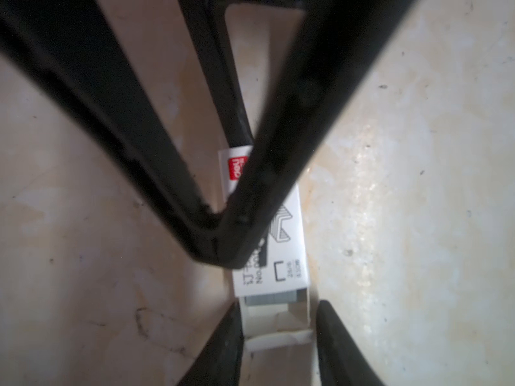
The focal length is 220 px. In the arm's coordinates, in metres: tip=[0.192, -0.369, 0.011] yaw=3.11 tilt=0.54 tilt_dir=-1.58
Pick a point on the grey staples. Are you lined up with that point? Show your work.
Grey staples: pixel (270, 298)
Spot straight below the gripper: (279, 316)
Offset right in the picture ≈ -0.004 m
Offset up in the picture ≈ 0.008 m
Picture right, in the arm's axes = (cos(yaw), sin(yaw)) = (cos(3.11), sin(3.11)) = (-1.000, 0.032)
Picture up, in the arm's axes = (-sin(yaw), cos(yaw)) = (-0.032, -1.000)
Move = offset right * picture right + offset up * picture up = -0.004 * (-1.000, 0.032) + 0.008 * (-0.032, -1.000) = (0.004, -0.008) m
Goal = tip + move = (0.192, -0.369) + (0.004, -0.008) = (0.196, -0.377) m
Length of the move = sqrt(0.004^2 + (-0.008)^2) = 0.009 m
Lined up (within 0.02 m)? 0.009 < 0.02, so yes
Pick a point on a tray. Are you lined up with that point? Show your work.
Tray: pixel (268, 321)
Spot straight below the gripper: (279, 316)
Offset right in the picture ≈ -0.005 m
Offset up in the picture ≈ -0.002 m
Picture right, in the arm's axes = (cos(yaw), sin(yaw)) = (cos(3.11), sin(3.11)) = (-1.000, 0.032)
Picture up, in the arm's axes = (-sin(yaw), cos(yaw)) = (-0.032, -1.000)
Move = offset right * picture right + offset up * picture up = -0.005 * (-1.000, 0.032) + (-0.002) * (-0.032, -1.000) = (0.005, 0.002) m
Goal = tip + move = (0.192, -0.369) + (0.005, 0.002) = (0.197, -0.367) m
Length of the move = sqrt(0.005^2 + 0.002^2) = 0.005 m
Lined up (within 0.02 m)? 0.005 < 0.02, so yes
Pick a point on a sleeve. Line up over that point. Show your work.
Sleeve: pixel (296, 214)
Spot straight below the gripper: (279, 316)
Offset right in the picture ≈ 0.007 m
Offset up in the picture ≈ 0.041 m
Picture right, in the arm's axes = (cos(yaw), sin(yaw)) = (cos(3.11), sin(3.11)) = (-1.000, 0.032)
Picture up, in the arm's axes = (-sin(yaw), cos(yaw)) = (-0.032, -1.000)
Move = offset right * picture right + offset up * picture up = 0.007 * (-1.000, 0.032) + 0.041 * (-0.032, -1.000) = (-0.008, -0.041) m
Goal = tip + move = (0.192, -0.369) + (-0.008, -0.041) = (0.184, -0.410) m
Length of the move = sqrt((-0.008)^2 + (-0.041)^2) = 0.042 m
Already lined up (within 0.02 m)? 0.042 >= 0.02, so no
